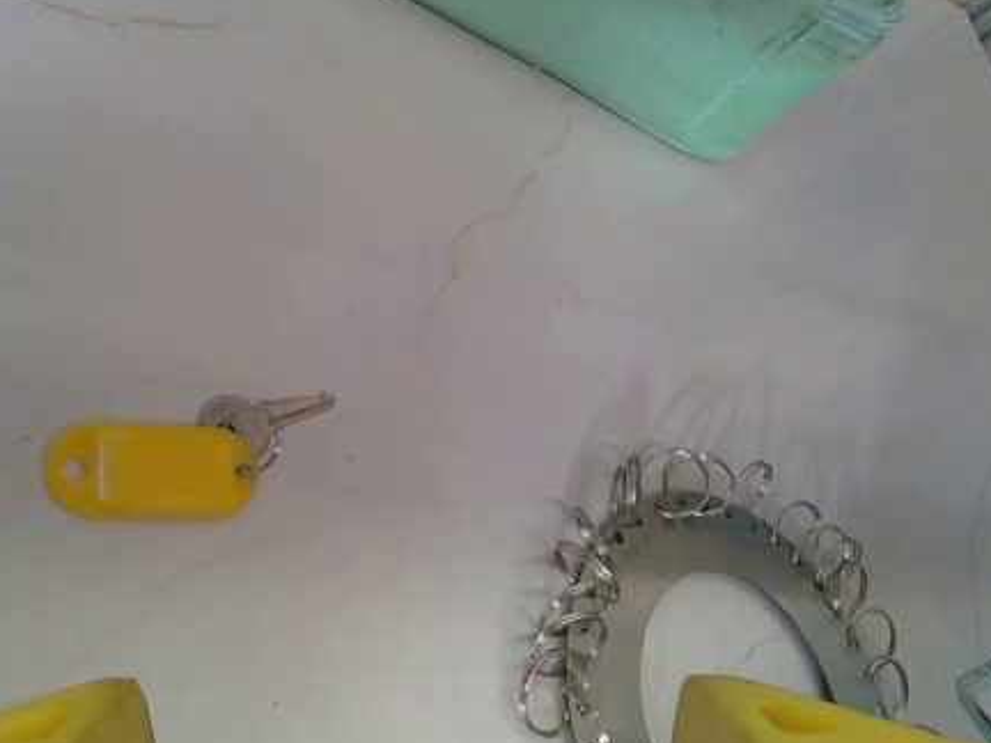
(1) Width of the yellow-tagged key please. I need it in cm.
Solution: ~2.1 centimetres
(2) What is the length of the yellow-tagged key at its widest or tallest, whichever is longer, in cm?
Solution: ~4.9 centimetres
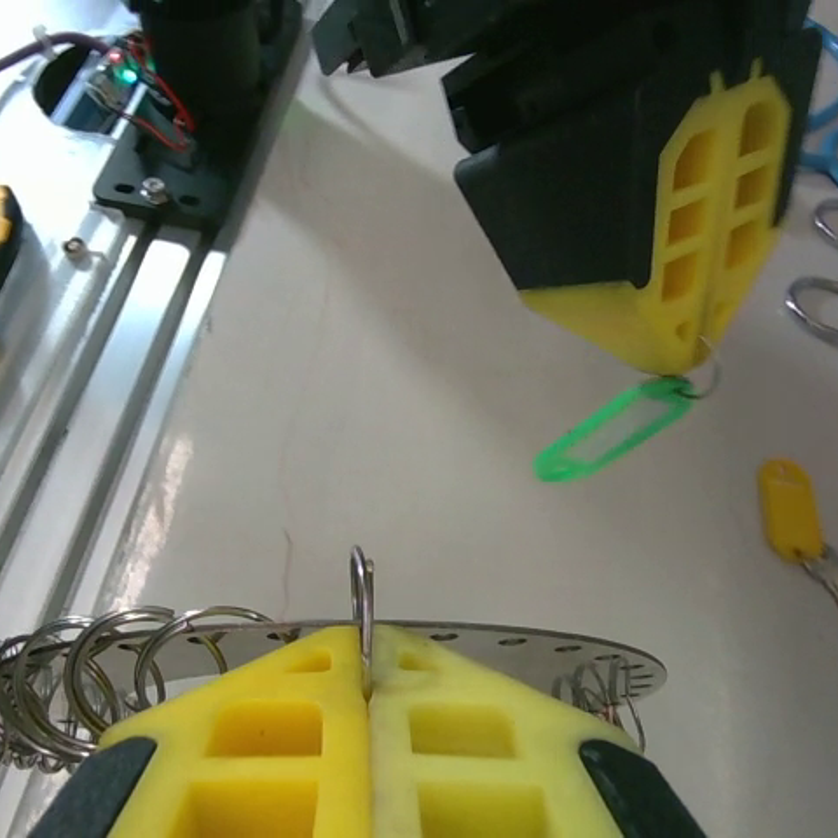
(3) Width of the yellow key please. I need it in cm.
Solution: ~2.3 centimetres
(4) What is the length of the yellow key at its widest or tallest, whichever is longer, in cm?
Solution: ~4.7 centimetres
